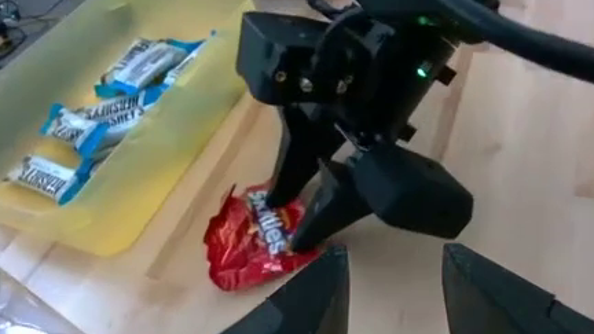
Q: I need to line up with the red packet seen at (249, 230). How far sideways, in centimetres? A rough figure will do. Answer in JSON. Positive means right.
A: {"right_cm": -8}
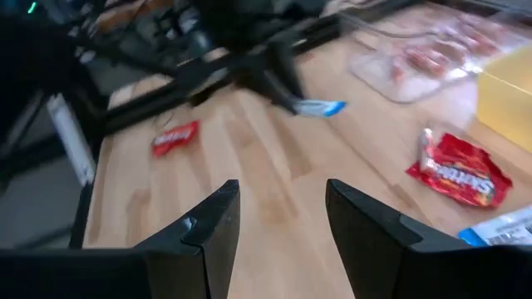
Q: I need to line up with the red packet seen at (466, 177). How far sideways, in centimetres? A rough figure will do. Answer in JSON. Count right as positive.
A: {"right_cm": 19}
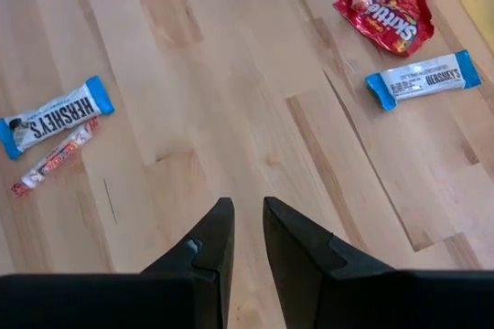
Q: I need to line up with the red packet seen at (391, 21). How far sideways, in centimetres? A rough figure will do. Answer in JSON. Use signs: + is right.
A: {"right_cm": 14}
